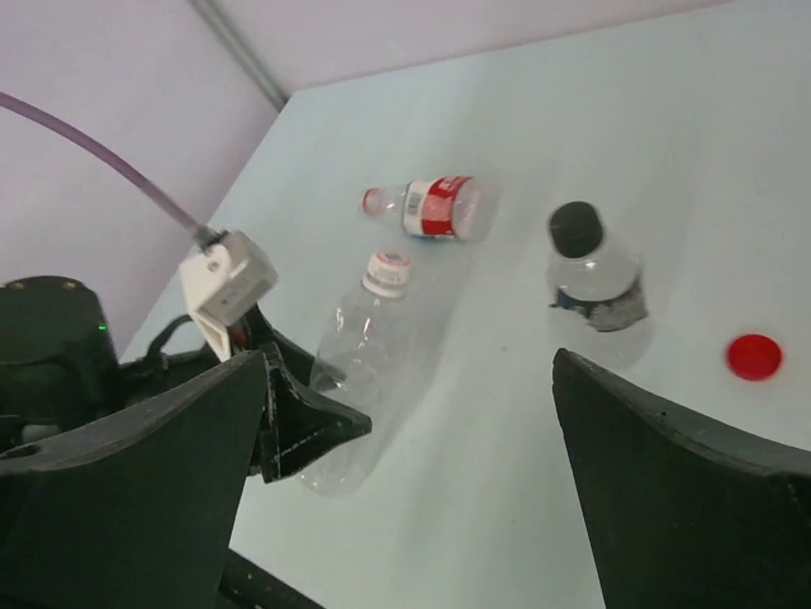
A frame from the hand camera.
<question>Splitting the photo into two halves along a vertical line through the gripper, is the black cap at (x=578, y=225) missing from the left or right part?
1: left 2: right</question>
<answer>1</answer>
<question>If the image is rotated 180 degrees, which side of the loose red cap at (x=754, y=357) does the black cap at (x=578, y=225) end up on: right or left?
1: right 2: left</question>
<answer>1</answer>
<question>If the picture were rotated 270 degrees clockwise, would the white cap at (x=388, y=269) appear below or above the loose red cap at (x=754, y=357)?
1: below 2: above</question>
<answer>1</answer>
